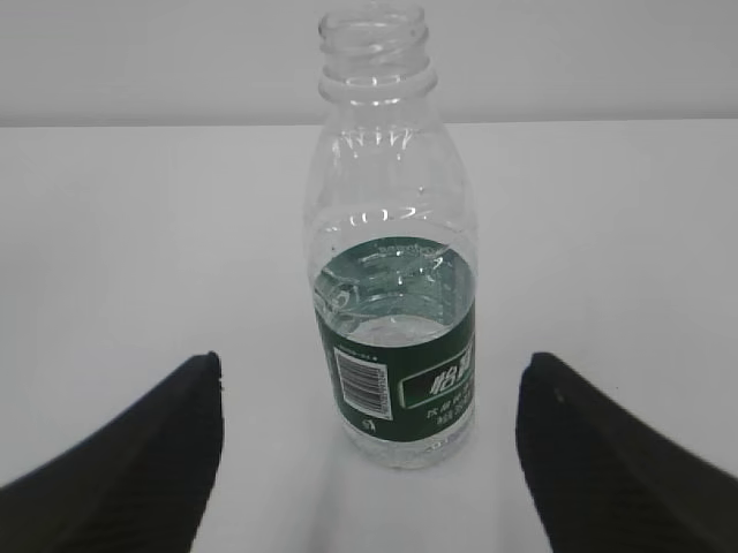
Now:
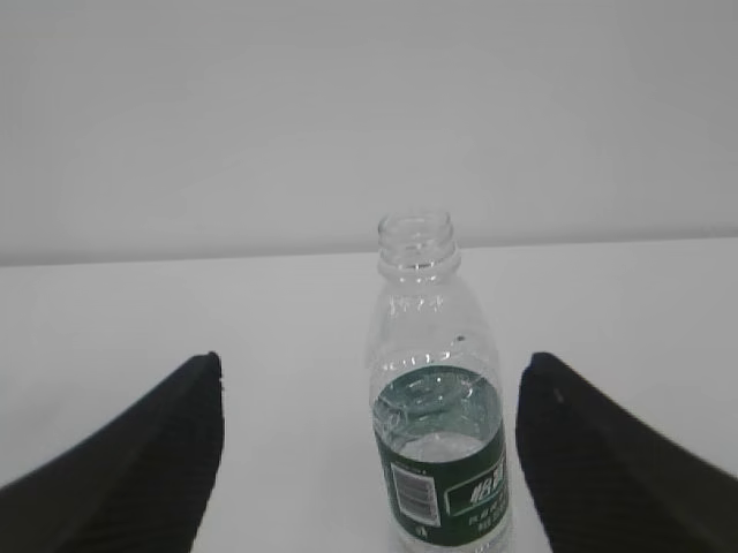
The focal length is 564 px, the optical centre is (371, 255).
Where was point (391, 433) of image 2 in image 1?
[337, 314]
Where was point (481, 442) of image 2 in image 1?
[445, 327]
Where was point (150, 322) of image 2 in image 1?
[66, 189]
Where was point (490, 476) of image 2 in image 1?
[455, 364]
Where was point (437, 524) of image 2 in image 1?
[388, 417]
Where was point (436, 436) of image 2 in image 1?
[391, 319]
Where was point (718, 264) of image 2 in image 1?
[715, 141]
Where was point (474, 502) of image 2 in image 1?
[434, 393]
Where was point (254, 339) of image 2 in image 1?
[187, 211]
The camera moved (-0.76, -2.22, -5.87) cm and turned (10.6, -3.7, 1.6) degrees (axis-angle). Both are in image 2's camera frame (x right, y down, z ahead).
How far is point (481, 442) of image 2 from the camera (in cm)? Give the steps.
In image 1: (445, 327)
Lens distortion: small
With the camera's turn undone = (445, 327) rotated by (-10.6, 3.7, -1.6) degrees = (490, 436)
Shift in x = 490 - 481 = 9 px, too small to triangulate
Estimated depth ≈ 24.0 cm
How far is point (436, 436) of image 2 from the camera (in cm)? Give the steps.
In image 1: (391, 319)
Lens distortion: small
With the camera's turn undone = (391, 319) rotated by (-10.6, 3.7, -1.6) degrees = (433, 428)
Shift in y = 428 - 436 = -8 px, too small to triangulate
Estimated depth ≈ 23.7 cm
